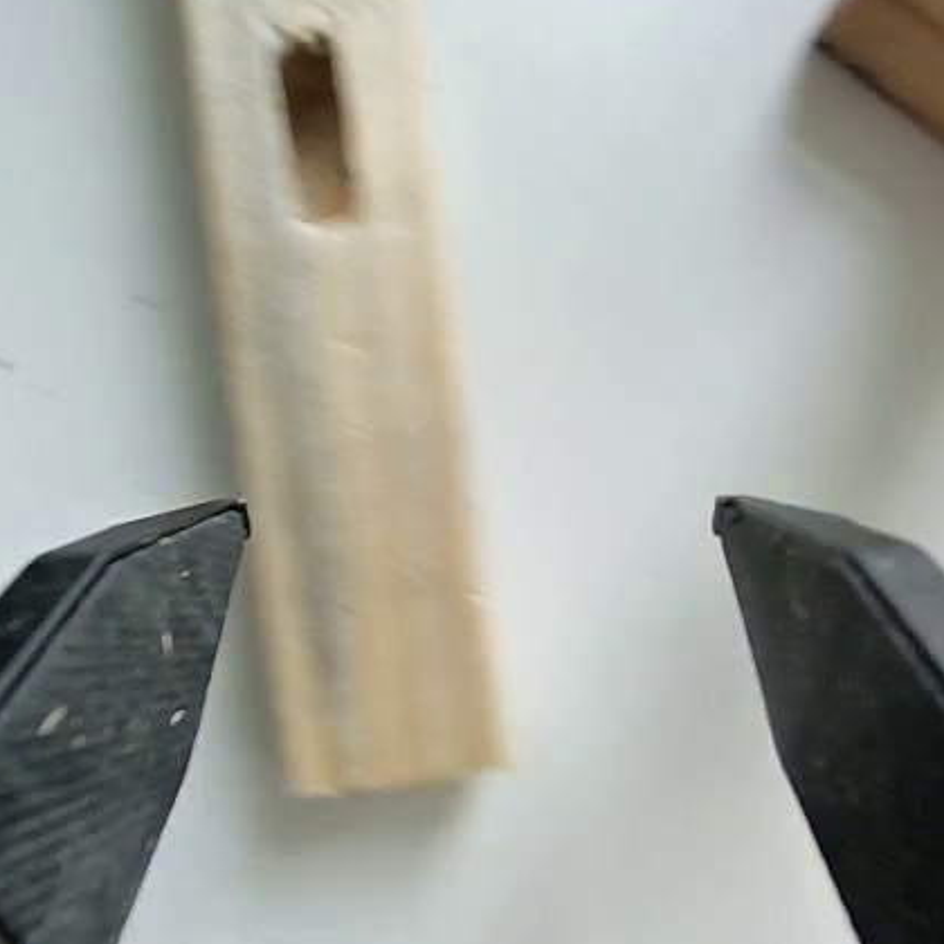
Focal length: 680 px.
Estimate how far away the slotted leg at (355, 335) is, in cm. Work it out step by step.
Actual span ≈ 3.6 cm
Endpoints: (225, 351), (446, 324)
Apparent span = √((446 − 225)² + (351 − 324)²) = 223 px
Distance = focal length × actual span ÷ apparent span = 680 × 3.6 ÷ 223 = 11.0 cm
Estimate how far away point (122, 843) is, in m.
0.067
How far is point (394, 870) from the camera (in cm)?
11.9
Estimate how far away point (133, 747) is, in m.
0.069
